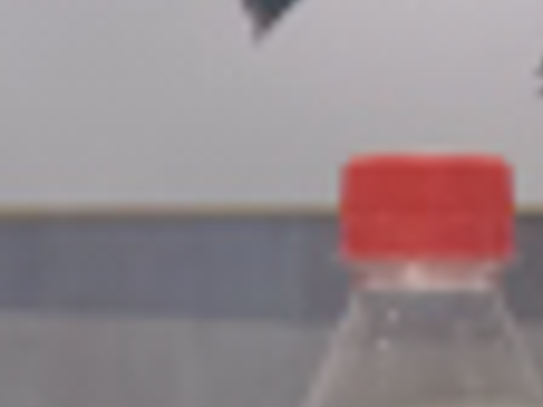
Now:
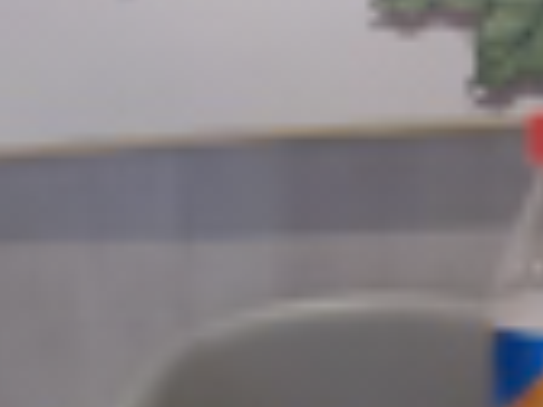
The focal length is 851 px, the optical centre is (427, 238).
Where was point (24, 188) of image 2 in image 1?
[119, 254]
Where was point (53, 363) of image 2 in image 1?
out of view
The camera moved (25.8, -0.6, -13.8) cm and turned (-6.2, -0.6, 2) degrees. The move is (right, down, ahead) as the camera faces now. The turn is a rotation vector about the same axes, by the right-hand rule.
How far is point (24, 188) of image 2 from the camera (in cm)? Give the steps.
In image 1: (119, 254)
Lens distortion: too large to triangulate
Depth: about 141.2 cm
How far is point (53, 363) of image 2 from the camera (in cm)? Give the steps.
In image 1: out of view, so can't triangulate
Depth: about 145.9 cm
